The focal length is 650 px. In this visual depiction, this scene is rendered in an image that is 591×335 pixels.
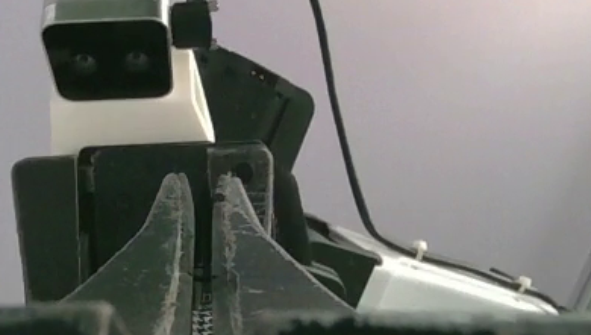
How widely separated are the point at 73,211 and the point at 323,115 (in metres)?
0.569

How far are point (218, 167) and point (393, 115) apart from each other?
1.898 feet

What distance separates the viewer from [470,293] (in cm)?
41.3

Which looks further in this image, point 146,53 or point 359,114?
point 359,114

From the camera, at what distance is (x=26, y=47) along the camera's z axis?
2.301 feet

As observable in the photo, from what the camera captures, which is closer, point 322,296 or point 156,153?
point 322,296

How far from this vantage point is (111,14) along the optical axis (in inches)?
7.85

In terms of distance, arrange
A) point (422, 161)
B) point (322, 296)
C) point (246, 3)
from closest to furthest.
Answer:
point (322, 296), point (246, 3), point (422, 161)

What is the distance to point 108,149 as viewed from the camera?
214 millimetres

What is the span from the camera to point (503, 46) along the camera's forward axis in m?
0.784

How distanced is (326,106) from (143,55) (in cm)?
55.4

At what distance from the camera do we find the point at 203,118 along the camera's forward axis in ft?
0.777

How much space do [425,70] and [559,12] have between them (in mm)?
173

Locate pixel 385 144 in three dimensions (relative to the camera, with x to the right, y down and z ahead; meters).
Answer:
(0.102, -0.028, 0.775)

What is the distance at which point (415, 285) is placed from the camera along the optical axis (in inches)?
15.02

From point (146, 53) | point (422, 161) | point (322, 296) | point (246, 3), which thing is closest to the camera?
point (322, 296)

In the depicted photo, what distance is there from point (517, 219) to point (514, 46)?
203 millimetres

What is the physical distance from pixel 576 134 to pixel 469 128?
13.0 centimetres

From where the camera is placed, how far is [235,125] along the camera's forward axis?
30.0 cm

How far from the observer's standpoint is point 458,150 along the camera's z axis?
2.594 ft

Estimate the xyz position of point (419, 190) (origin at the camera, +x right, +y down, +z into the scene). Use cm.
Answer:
(14.1, 2.5, 78.9)

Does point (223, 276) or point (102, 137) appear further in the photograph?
point (102, 137)

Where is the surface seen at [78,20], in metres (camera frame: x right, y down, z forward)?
(-0.069, -0.046, 0.197)
